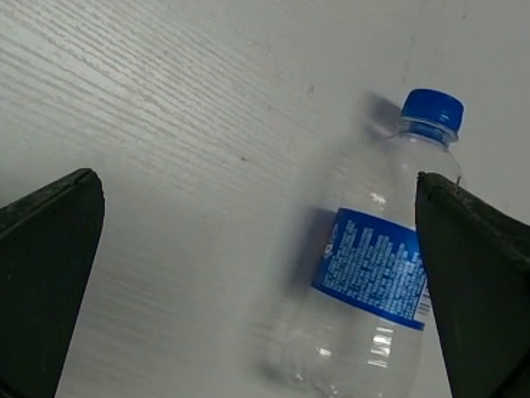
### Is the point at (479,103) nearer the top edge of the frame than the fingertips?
Yes

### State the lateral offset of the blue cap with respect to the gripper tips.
3.3 in right

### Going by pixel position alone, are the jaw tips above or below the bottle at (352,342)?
Above

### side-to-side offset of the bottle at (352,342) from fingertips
1.5 in right

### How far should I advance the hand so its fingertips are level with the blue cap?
About 3.9 in

